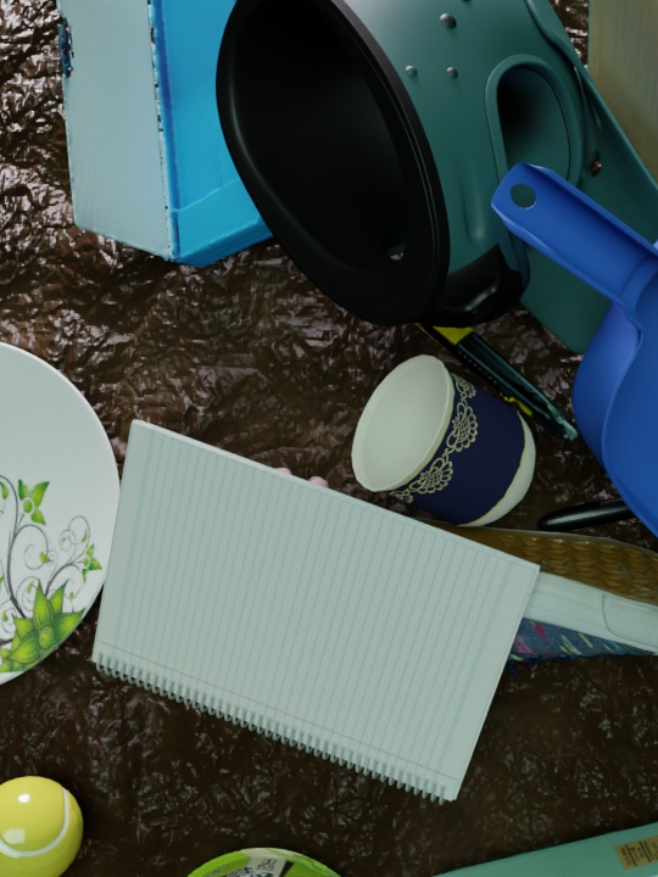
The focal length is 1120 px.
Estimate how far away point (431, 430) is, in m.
0.644
